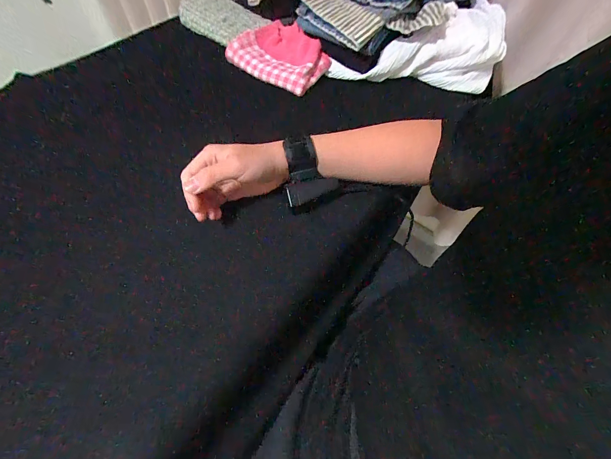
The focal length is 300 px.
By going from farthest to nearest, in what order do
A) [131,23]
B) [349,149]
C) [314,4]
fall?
[131,23] → [314,4] → [349,149]

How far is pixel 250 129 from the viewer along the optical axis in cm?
64.3

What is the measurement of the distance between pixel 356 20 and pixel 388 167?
0.917 ft

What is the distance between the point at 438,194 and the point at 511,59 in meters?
0.436

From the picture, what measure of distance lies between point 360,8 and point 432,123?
0.869 ft

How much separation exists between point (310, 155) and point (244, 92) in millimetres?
269

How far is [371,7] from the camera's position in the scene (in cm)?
49.7

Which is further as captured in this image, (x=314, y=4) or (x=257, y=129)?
(x=257, y=129)

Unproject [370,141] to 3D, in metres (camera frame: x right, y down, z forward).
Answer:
(0.085, -0.115, 0.393)

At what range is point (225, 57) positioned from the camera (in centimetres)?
53.8

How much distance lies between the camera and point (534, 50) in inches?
23.04

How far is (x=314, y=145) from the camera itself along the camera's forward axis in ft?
1.208

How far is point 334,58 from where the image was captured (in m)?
0.532

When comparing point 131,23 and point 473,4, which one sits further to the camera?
point 131,23

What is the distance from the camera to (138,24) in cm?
116.6

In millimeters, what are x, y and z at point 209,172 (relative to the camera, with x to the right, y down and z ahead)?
(-102, -61, 320)

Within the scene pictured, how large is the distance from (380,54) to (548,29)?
32.8cm

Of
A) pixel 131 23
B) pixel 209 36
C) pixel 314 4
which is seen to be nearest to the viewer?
pixel 314 4

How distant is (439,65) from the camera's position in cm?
53.6

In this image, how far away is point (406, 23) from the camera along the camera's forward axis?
19.54 inches

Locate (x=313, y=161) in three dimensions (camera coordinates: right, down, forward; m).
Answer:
(0.010, -0.085, 0.376)

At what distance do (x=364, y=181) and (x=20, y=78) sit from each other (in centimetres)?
58.2

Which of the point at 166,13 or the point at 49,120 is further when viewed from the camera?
the point at 166,13
